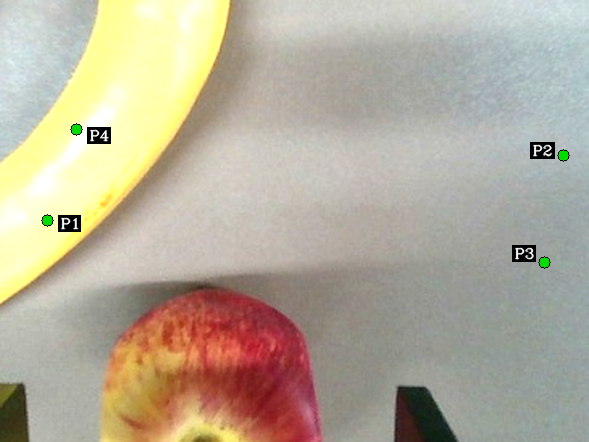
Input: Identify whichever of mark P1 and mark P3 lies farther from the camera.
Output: mark P3
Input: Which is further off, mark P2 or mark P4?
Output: mark P2
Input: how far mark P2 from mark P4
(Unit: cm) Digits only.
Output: 16.4
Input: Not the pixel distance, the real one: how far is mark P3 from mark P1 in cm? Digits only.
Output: 17.0
